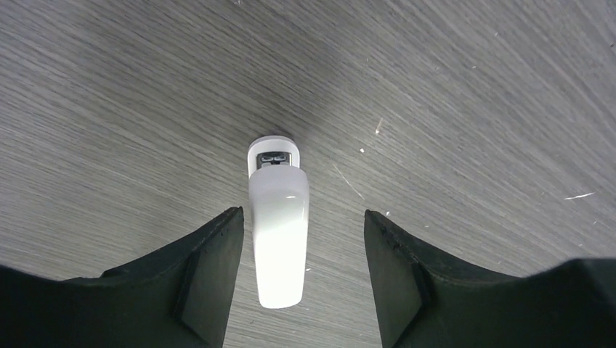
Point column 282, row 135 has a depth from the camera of 182 millimetres.
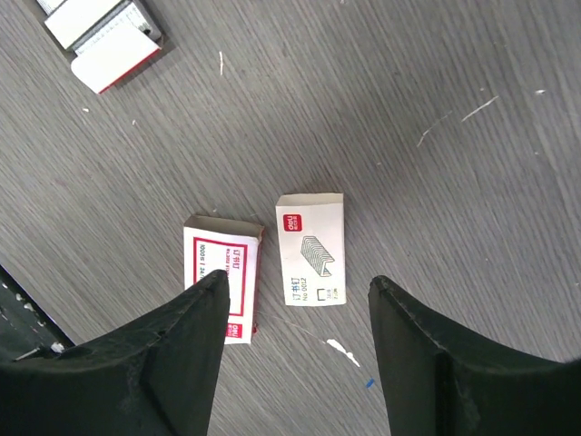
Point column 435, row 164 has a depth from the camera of 179 millimetres.
